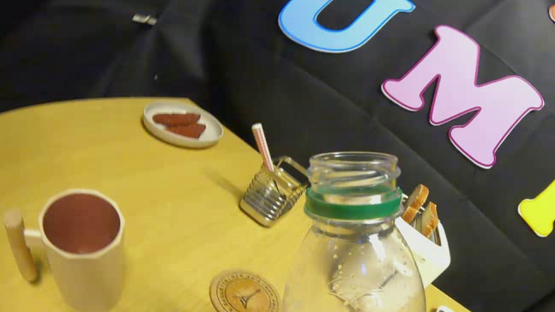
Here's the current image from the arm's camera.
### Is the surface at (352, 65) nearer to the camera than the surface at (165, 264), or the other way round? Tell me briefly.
The surface at (165, 264) is in front.

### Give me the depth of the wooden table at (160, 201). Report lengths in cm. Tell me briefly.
Maybe 42 cm.

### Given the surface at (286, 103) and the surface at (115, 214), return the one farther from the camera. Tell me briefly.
The surface at (286, 103), it's more distant.

